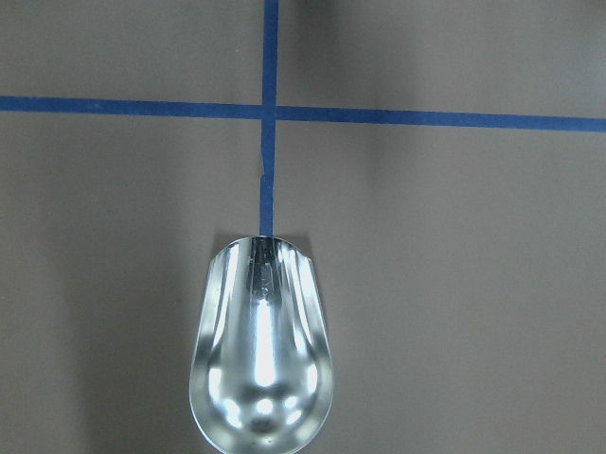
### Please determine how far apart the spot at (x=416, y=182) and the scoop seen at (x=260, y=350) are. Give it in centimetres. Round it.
17

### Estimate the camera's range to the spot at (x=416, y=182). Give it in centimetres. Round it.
33

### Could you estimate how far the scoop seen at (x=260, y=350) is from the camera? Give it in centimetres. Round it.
31

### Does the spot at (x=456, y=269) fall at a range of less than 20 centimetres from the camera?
no

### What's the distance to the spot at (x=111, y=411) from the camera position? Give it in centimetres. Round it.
33

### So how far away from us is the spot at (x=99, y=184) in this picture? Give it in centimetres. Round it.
31

